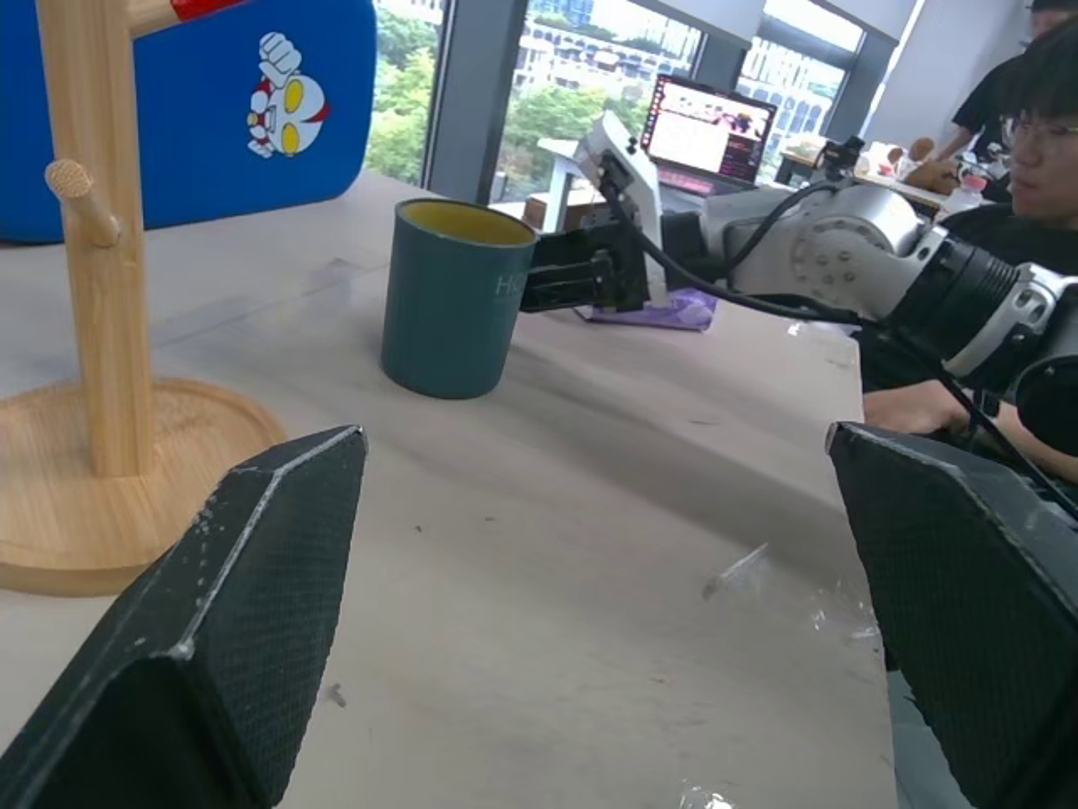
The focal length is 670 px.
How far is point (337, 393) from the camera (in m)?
0.34
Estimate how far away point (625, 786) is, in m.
0.20
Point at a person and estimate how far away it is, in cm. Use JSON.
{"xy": [1041, 101], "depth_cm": 81.0}
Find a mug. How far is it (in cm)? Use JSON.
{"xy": [452, 294], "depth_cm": 34.7}
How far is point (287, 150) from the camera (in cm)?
53.5
